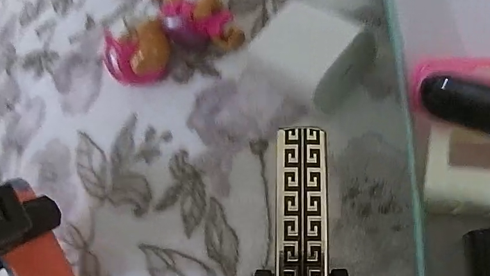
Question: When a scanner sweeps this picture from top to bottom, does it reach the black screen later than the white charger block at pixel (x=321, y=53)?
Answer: yes

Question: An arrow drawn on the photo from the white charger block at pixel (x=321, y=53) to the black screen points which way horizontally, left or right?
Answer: right

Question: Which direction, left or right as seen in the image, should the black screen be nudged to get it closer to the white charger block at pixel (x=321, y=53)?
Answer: left

